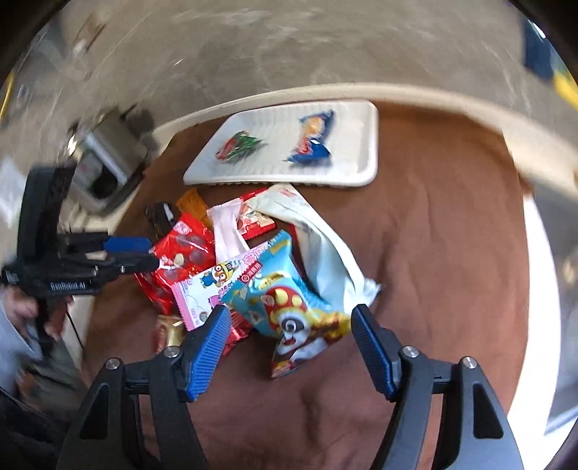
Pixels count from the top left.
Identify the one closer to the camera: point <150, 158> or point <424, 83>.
point <424, 83>
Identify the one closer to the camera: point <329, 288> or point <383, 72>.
point <329, 288>
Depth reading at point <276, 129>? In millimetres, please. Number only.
340
